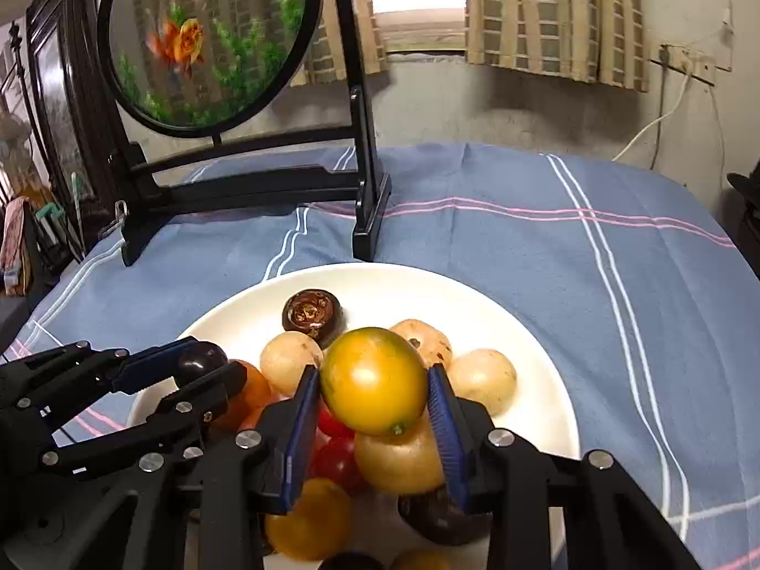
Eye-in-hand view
Input: Does a 2 centimeters opening suffice to grasp the yellow-green round fruit located at x=373, y=377 across its width?
Output: no
Input: distance from camera to the white oval plate in cm?
Output: 23.9 centimeters
